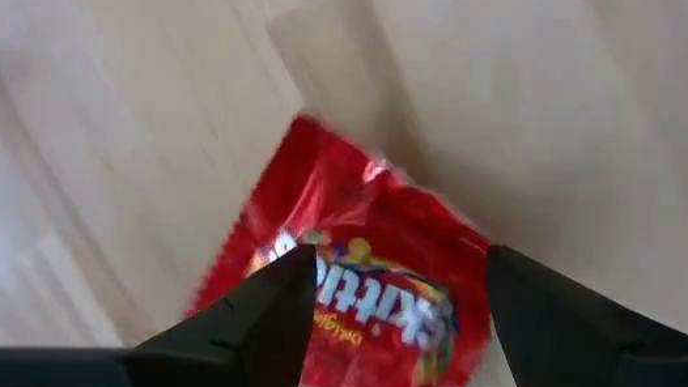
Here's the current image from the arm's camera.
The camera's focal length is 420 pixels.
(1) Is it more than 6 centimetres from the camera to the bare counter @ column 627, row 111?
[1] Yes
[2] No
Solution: 1
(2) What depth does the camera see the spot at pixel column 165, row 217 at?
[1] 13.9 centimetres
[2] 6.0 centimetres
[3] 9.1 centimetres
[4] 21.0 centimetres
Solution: 1
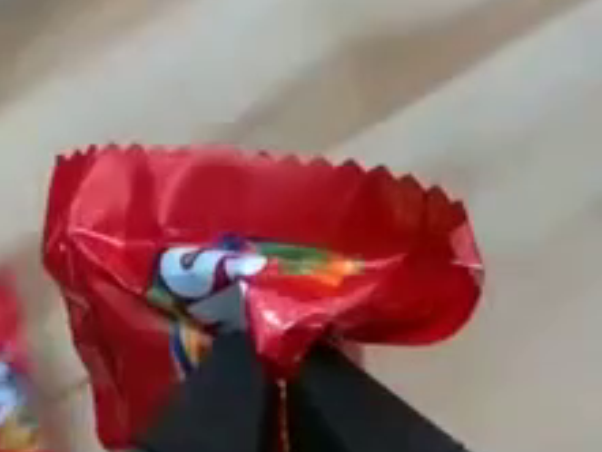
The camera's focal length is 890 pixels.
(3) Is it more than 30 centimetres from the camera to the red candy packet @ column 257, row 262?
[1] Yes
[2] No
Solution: 2
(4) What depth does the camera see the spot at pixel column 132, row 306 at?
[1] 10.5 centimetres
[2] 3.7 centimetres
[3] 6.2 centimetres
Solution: 1
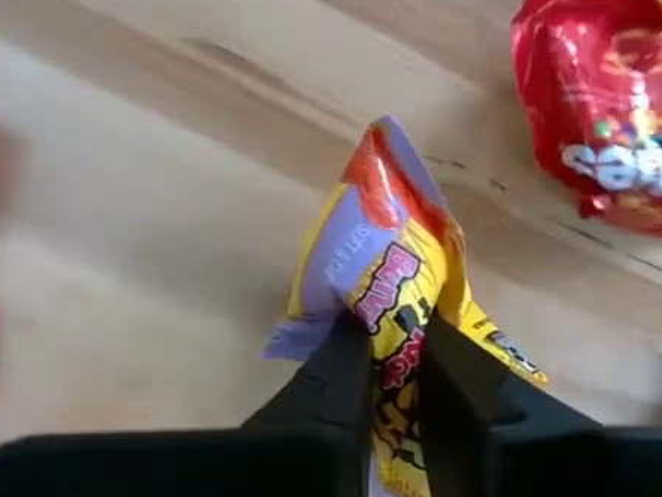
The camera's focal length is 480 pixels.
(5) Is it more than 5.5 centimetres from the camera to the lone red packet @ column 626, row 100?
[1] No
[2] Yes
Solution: 2
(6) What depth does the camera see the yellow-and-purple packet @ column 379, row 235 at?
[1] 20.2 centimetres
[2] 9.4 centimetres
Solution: 2
